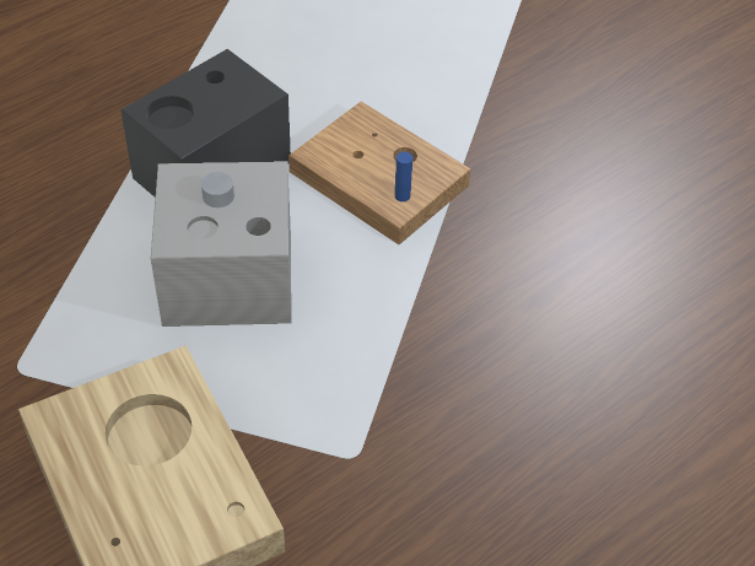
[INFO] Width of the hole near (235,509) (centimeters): 1.0 centimetres
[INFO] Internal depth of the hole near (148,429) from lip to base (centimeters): 1.1 centimetres
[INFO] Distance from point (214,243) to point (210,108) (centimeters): 12.2 centimetres
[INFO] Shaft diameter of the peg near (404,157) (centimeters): 1.1 centimetres
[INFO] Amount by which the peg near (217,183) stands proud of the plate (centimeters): 1.2 centimetres
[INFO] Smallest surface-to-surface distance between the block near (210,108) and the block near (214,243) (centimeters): 0.5 centimetres
